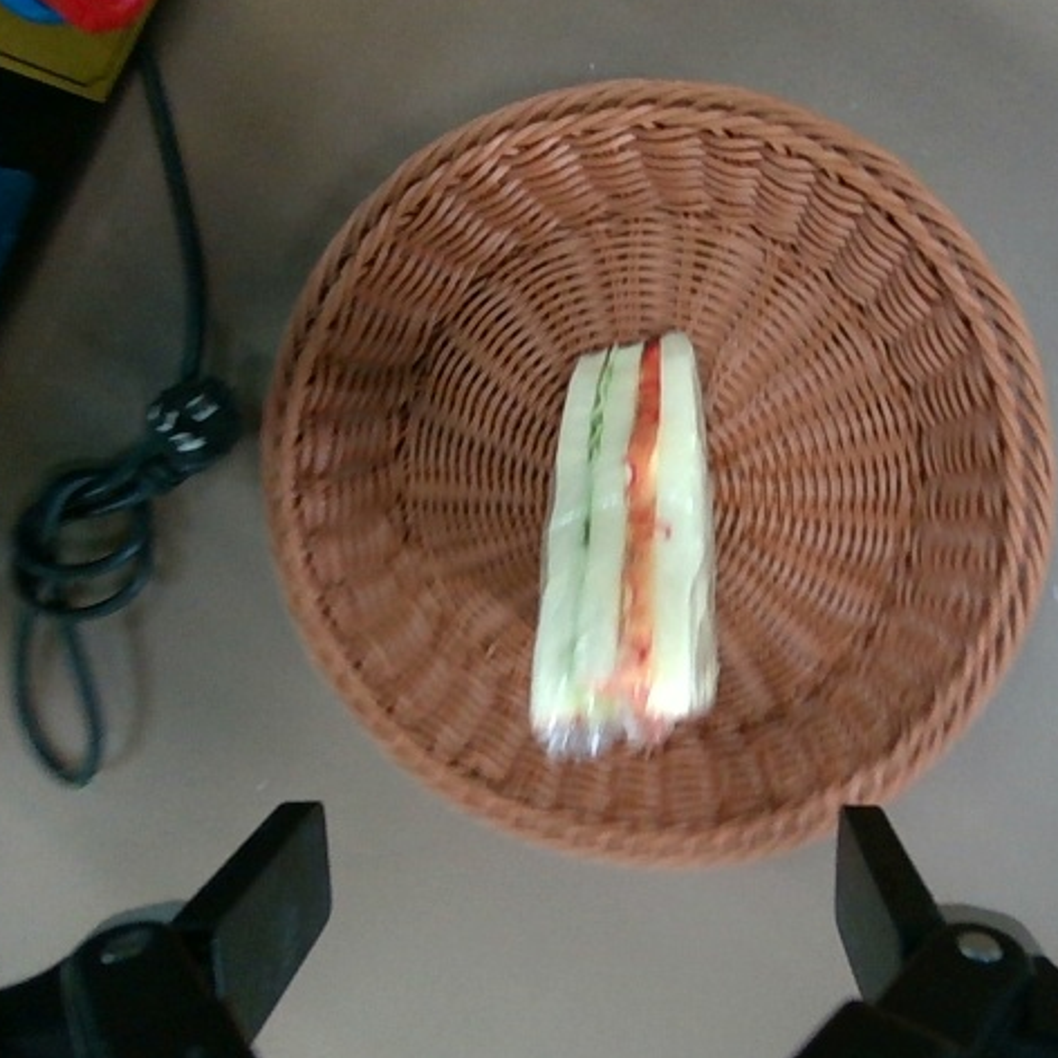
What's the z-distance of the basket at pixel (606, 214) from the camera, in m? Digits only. 0.338
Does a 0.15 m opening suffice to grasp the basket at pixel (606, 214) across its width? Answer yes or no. No.
